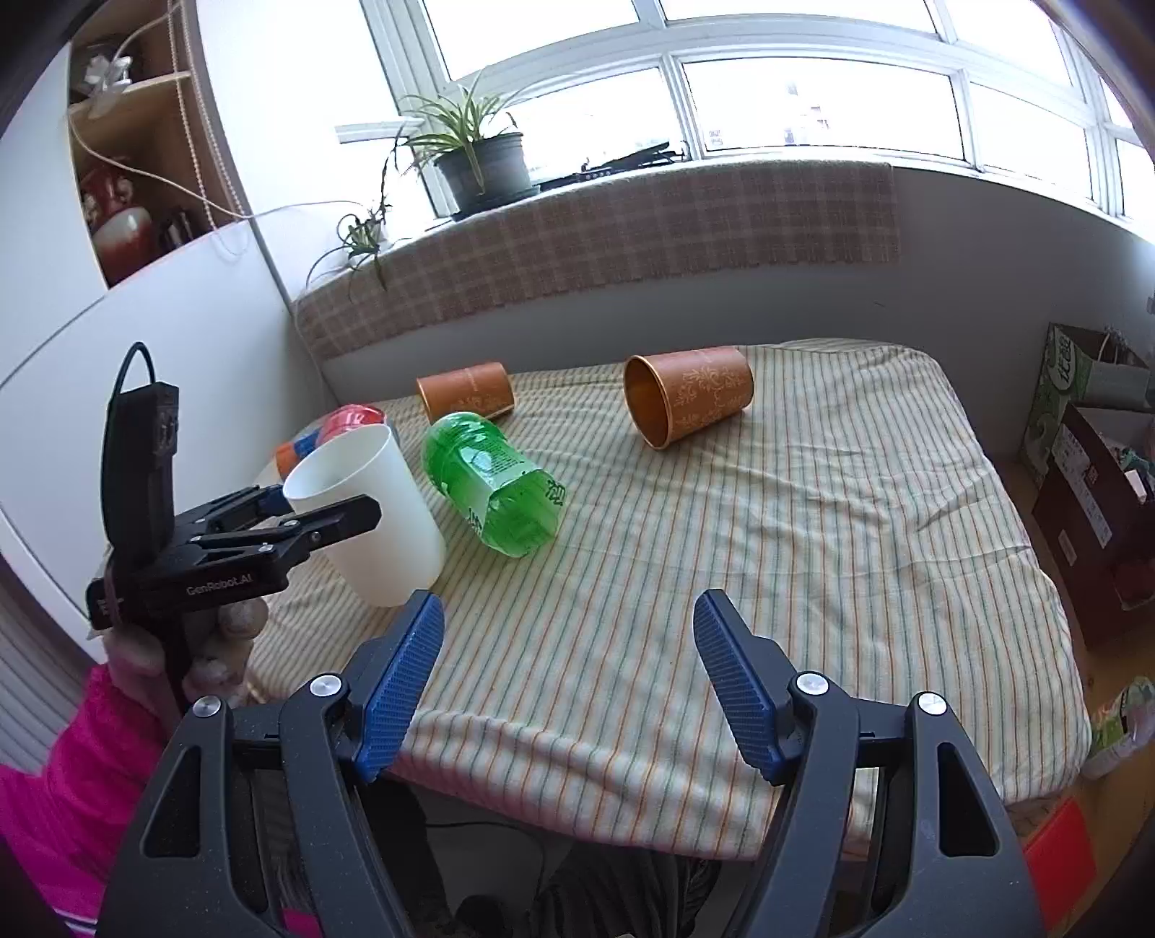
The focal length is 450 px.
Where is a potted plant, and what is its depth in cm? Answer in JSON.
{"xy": [483, 164], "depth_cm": 52.6}
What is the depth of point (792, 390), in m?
0.332
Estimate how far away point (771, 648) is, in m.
0.085
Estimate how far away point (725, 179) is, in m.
0.390
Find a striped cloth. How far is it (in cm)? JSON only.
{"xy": [852, 516], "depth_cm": 22.8}
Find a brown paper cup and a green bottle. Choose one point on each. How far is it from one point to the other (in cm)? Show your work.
Brown paper cup: pixel (679, 392), depth ~ 29.3 cm
Green bottle: pixel (503, 493), depth ~ 25.8 cm
Difference across the image ~ 13.2 cm
Depth difference = 29.3 - 25.8 = 3.5 cm
Straight-line distance = sqrt(difference across the image**2 + depth difference**2) = sqrt(13.2**2 + 3.5**2) = 13.7 cm
